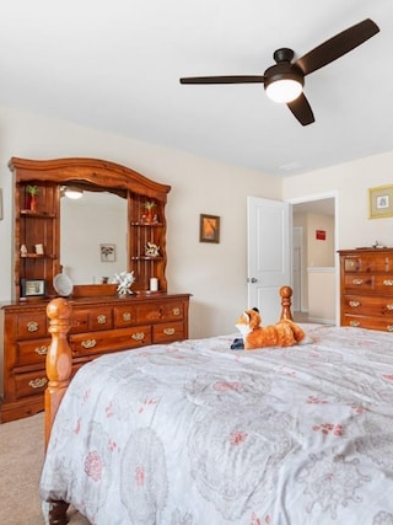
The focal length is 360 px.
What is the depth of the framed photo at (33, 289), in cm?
296.9
